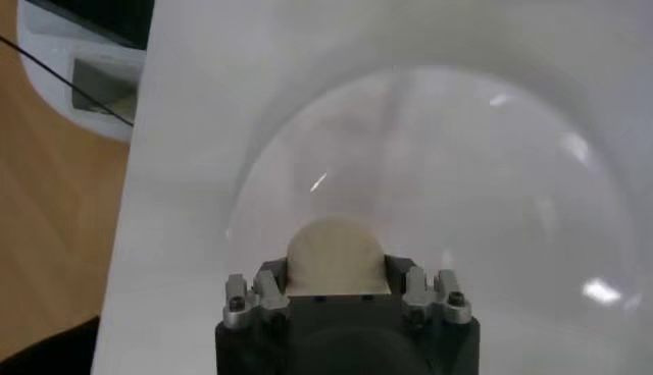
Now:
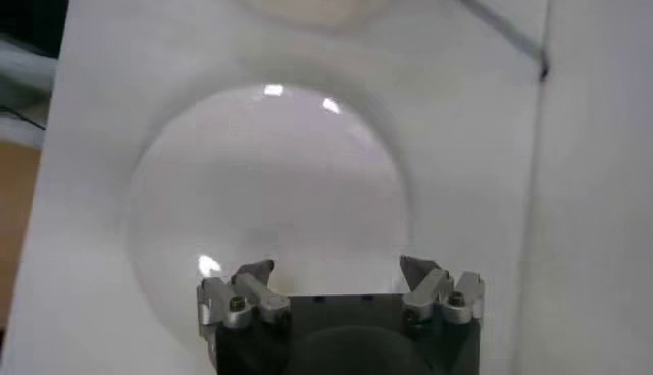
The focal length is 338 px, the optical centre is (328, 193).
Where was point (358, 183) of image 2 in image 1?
[549, 212]
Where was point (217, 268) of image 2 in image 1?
hidden
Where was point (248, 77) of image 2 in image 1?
[387, 56]
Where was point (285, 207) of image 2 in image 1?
[437, 242]
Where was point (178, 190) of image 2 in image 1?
[292, 215]
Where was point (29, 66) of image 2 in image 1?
[119, 59]
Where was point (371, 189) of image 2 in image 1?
[570, 220]
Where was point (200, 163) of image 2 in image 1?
[323, 178]
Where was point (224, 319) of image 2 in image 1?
on the gripper
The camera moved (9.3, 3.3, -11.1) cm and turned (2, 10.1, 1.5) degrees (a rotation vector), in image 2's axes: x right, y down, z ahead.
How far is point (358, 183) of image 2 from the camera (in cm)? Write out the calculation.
Match in image 1: (549, 212)
Lens distortion: small
With the camera's turn undone = (549, 212) rotated by (-2, -10.1, -1.5) degrees = (473, 217)
Disparity in x = 473 - 358 = 115 px
Pixels from centre = 473 - 328 = 145 px
Depth = (focal length · move right - pixels from centre · move ahead) / disparity = (338 · 9.3 - 145 · (-11.1)) / 115 = (3143.4 - (-1609.5)) / 115 = 4752.9 / 115 = 41.3 cm
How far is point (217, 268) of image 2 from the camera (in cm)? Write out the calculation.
Match in image 1: hidden, so can't triangulate
Depth ≈ 38.4 cm
